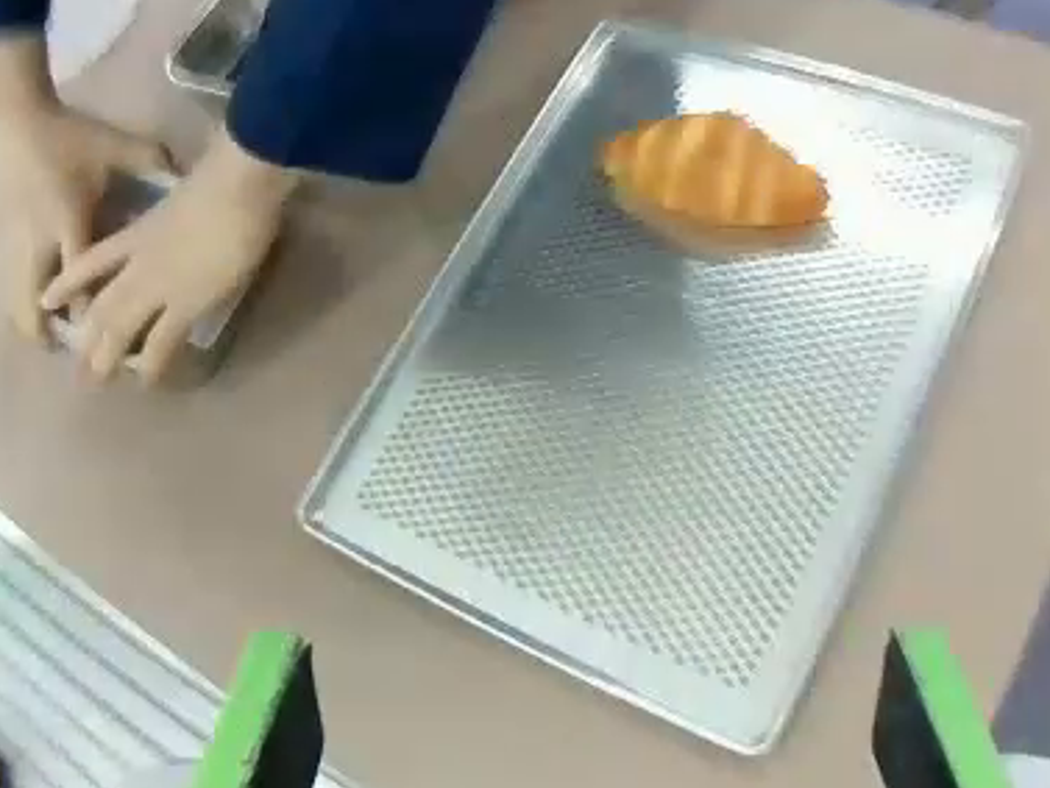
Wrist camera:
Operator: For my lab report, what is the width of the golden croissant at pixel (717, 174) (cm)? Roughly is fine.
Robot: The physical width of the golden croissant at pixel (717, 174) comes out to 7 cm.
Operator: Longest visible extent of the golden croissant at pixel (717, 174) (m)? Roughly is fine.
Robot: The physical length of the golden croissant at pixel (717, 174) comes to roughly 0.13 m.
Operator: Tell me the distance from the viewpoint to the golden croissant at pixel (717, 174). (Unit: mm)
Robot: The distance between the lens and the golden croissant at pixel (717, 174) is 577 mm.
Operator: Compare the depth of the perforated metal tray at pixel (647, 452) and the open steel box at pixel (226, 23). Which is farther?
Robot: Of the perforated metal tray at pixel (647, 452) and the open steel box at pixel (226, 23), the one with the larger depth is the open steel box.
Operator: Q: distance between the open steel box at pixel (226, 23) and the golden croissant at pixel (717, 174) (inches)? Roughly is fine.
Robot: Going straight from the open steel box at pixel (226, 23) to the golden croissant at pixel (717, 174) covers 18 in.
